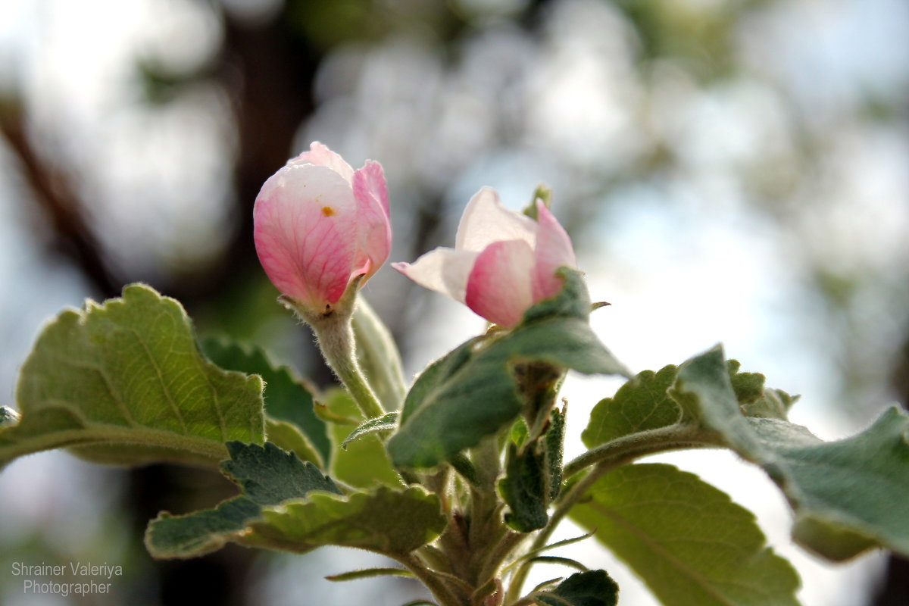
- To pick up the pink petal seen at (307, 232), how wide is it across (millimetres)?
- 11 millimeters
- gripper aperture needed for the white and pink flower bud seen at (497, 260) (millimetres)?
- 18 millimeters
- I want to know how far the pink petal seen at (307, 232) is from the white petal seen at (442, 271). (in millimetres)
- 19 millimeters
